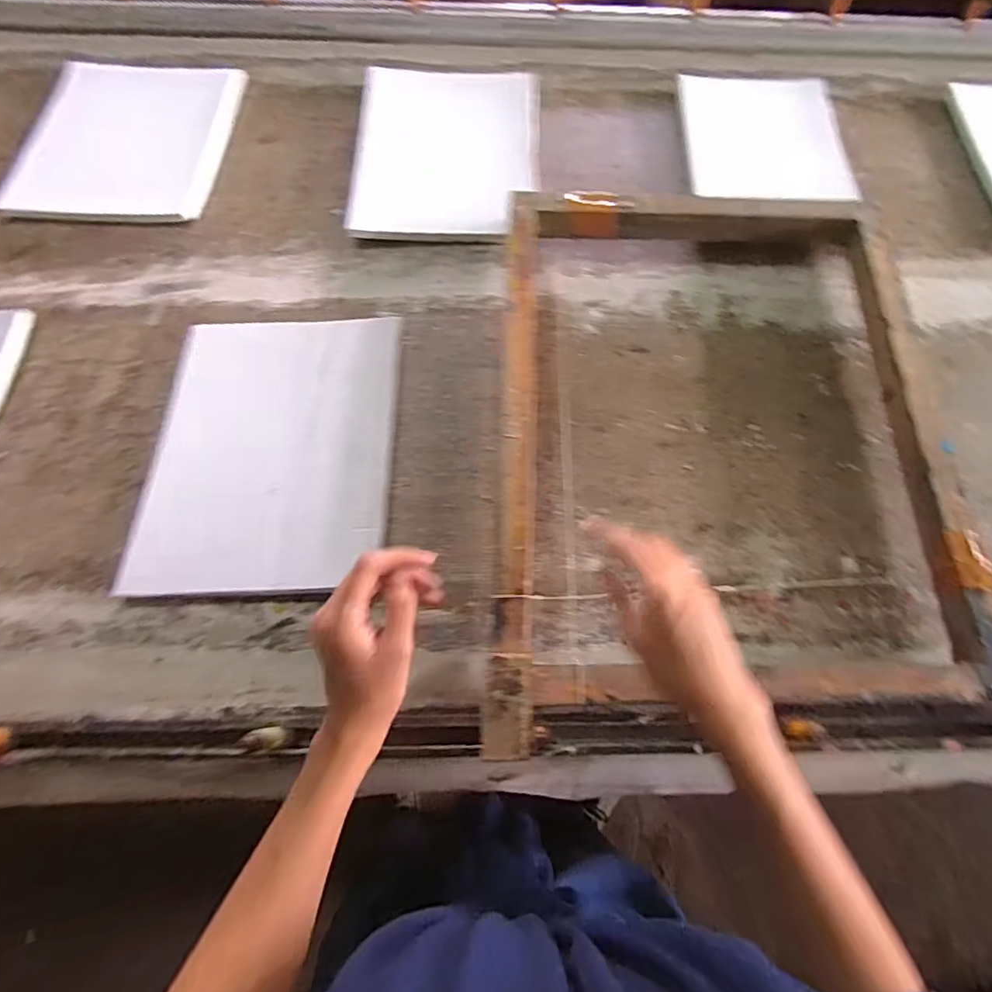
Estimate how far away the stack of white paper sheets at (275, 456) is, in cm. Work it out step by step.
Edges: (112, 593), (399, 319)
Physical size ≈ 36.1 cm
Size in the image = √((399 − 112)² + (593 − 319)²) = 397 px
Focal length ≈ 580 px
Distance from the camera = focal length × physical size / size in the image = 580 × 36.1 / 397 = 52.7 cm
